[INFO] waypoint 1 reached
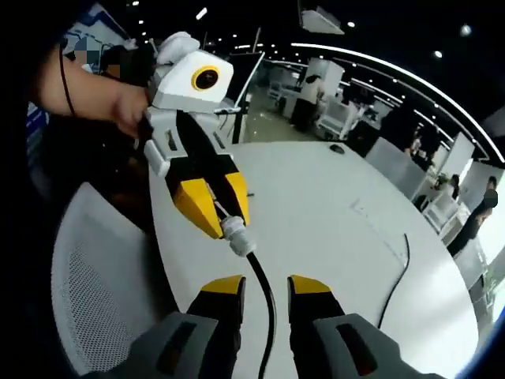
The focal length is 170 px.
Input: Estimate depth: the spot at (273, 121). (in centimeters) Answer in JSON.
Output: {"result_cm": 355.6}
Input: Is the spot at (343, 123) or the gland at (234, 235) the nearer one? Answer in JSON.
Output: {"result": "gland at (234, 235)"}
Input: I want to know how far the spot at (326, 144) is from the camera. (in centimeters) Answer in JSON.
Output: {"result_cm": 94.5}
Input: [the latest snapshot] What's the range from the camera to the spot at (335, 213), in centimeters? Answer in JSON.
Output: {"result_cm": 47.5}
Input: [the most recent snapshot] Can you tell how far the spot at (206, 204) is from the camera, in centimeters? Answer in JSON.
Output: {"result_cm": 11.6}
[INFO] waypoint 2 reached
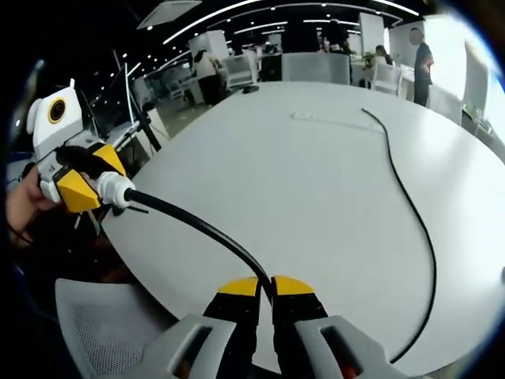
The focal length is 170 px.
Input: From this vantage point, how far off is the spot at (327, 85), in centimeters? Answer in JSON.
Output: {"result_cm": 75.6}
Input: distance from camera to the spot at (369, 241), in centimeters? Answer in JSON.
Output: {"result_cm": 20.3}
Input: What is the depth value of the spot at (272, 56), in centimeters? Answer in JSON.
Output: {"result_cm": 196.3}
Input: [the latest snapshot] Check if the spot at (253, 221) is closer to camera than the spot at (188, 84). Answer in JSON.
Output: {"result": true}
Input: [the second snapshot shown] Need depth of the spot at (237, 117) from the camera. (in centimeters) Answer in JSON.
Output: {"result_cm": 57.0}
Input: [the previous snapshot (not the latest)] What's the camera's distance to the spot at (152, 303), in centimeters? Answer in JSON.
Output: {"result_cm": 20.2}
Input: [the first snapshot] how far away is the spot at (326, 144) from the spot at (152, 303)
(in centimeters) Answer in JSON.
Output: {"result_cm": 108.4}
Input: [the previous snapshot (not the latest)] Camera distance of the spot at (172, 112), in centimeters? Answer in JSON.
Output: {"result_cm": 13.0}
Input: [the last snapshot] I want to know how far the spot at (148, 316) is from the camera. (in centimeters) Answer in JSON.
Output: {"result_cm": 18.7}
